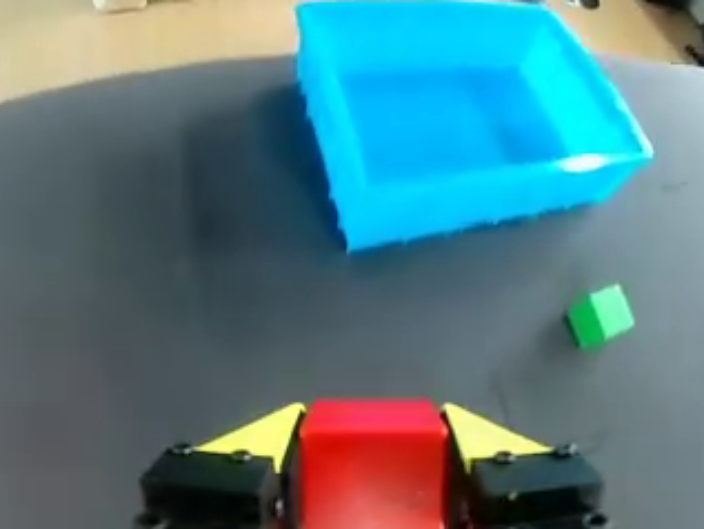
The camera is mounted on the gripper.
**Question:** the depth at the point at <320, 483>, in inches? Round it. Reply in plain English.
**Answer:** The range from the camera to the point at <320, 483> is 4 inches.

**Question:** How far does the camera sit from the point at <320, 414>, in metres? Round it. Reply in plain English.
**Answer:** From where the picture was taken, the point at <320, 414> is about 0.11 metres away.

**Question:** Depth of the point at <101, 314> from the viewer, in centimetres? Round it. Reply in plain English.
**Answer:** The point at <101, 314> has a depth from the camera of 25 centimetres.

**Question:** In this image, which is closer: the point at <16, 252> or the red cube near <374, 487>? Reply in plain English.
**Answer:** Between the point at <16, 252> and the red cube near <374, 487>, the one closer to the camera is the red cube near <374, 487>.

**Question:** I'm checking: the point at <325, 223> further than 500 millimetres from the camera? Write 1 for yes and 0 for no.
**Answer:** 0

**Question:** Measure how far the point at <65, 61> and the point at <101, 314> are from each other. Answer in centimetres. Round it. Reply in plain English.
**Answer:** The actual distance between the point at <65, 61> and the point at <101, 314> is close to 144 centimetres.

